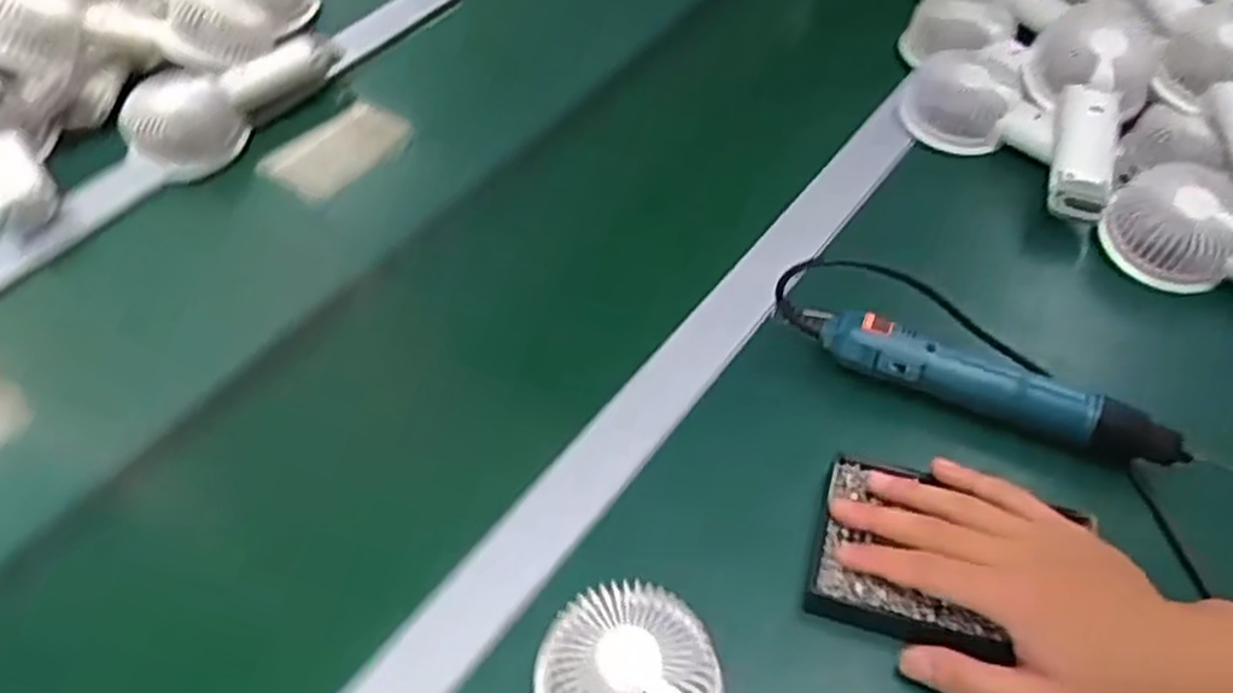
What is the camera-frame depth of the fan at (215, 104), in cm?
72.6
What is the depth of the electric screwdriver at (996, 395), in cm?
53.6
